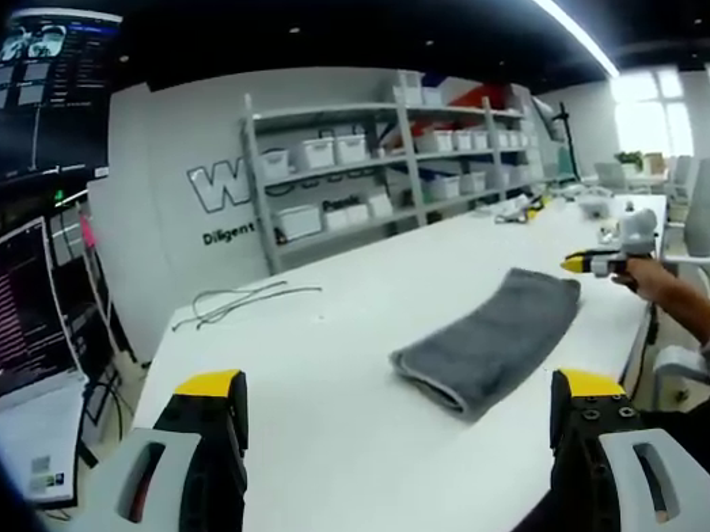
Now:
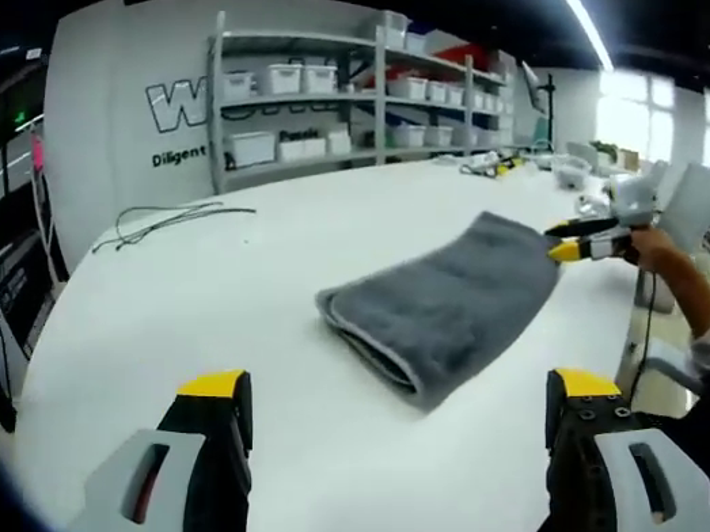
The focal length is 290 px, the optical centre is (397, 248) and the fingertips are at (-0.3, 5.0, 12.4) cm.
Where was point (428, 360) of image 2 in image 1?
[470, 388]
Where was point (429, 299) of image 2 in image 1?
[473, 346]
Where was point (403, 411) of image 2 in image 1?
[455, 426]
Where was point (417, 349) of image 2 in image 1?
[464, 382]
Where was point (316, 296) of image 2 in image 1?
[390, 356]
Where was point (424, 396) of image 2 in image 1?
[469, 413]
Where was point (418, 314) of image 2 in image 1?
[465, 358]
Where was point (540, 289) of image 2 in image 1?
[558, 325]
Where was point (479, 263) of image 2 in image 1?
[510, 312]
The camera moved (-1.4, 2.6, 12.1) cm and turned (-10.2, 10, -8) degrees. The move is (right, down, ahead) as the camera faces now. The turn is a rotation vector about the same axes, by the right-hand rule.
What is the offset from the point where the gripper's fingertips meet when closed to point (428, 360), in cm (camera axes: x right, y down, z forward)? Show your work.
Match in image 1: (470, 388)
Lens distortion: too large to triangulate
Estimated depth ≈ 20.7 cm
Right of the camera ≈ 2.4 cm
Down from the camera ≈ 8.5 cm
Offset = (right, down, depth) - fingertips = (2.4, 8.5, 20.7) - (-0.3, 5.0, 12.4) = (2.7, 3.5, 8.3) cm
If I closed now, would that point be between the fingertips? no
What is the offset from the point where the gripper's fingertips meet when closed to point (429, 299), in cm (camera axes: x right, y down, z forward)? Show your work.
Match in image 1: (473, 346)
Lens distortion: too large to triangulate
Estimated depth ≈ 29.7 cm
Right of the camera = (x - centre x) × depth / focal length = (429 - 397) × 29.7 / 290 = 3.3 cm
Down from the camera = (y - centre y) × depth / focal length = (299 - 248) × 29.7 / 290 = 5.2 cm
Offset = (right, down, depth) - fingertips = (3.3, 5.2, 29.7) - (-0.3, 5.0, 12.4) = (3.6, 0.2, 17.3) cm
If I closed now, would that point be between the fingertips? no
